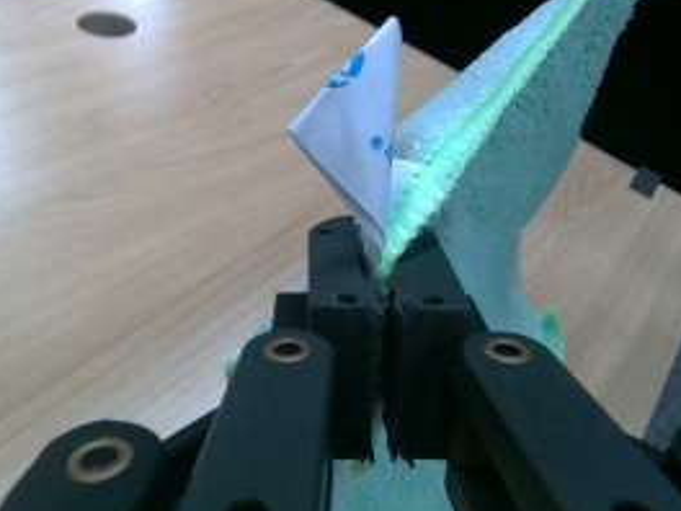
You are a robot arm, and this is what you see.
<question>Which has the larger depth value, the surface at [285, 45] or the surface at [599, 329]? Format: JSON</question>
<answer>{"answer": "surface at [285, 45]"}</answer>
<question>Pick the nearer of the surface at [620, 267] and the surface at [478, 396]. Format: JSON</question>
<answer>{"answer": "surface at [478, 396]"}</answer>
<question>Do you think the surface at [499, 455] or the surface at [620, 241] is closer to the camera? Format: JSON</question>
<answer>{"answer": "surface at [499, 455]"}</answer>
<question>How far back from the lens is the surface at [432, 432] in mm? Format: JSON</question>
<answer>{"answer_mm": 84}</answer>
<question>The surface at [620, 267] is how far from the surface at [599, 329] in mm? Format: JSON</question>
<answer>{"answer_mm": 73}</answer>
